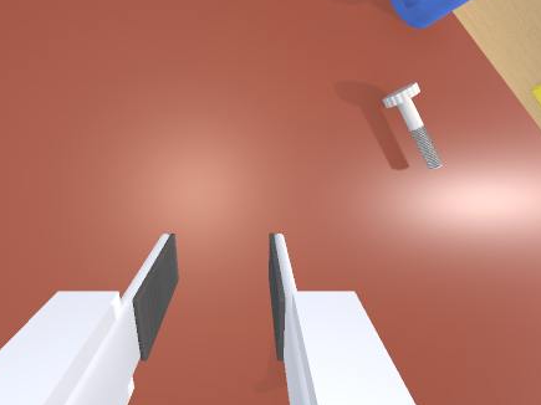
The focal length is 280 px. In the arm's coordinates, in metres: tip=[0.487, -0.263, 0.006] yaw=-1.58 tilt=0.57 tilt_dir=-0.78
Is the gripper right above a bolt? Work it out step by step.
Bolt: at (414, 122)
Going straight down, the gripper lands at: (182, 237)
Gap right in the image ~ 0.197 m
Gap up in the image ~ 0.093 m
Image right, in the arm's axes = (cos(yaw), sin(yaw)) = (cos(-1.58), sin(-1.58)) = (-0.009, -1.000)
Image up, in the arm's axes = (-sin(yaw), cos(yaw)) = (1.000, -0.009)
Move = gap right * image right + gap up * image up = 0.197 * (-0.009, -1.000) + 0.093 * (1.000, -0.009) = (0.091, -0.198) m
Target = tip + move = (0.487, -0.263) + (0.091, -0.198) = (0.578, -0.461) m
Distance to move = sqrt(0.091**2 + (-0.198)**2) = 0.218 m
Lined up (within 0.02 m)? 0.218 >= 0.02, so no
